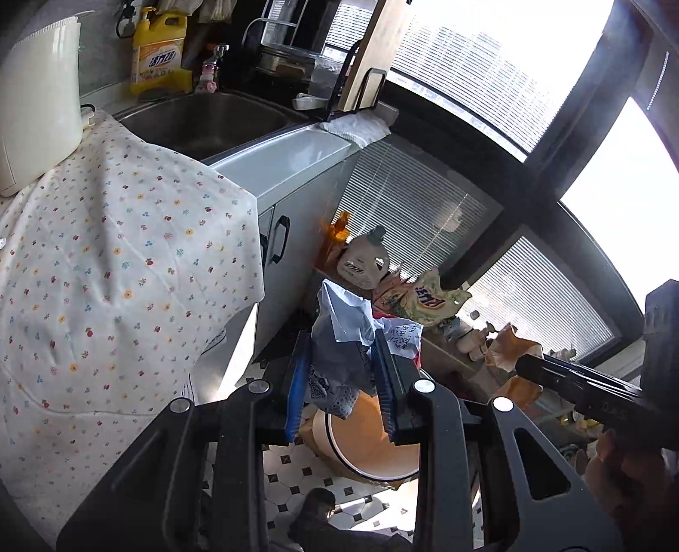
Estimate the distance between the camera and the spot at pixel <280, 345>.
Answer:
Roughly 111.1 cm from the viewpoint.
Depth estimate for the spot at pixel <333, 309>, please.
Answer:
It's roughly 10.9 cm from the lens.
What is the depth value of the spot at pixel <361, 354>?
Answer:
Roughly 10.9 cm from the viewpoint.
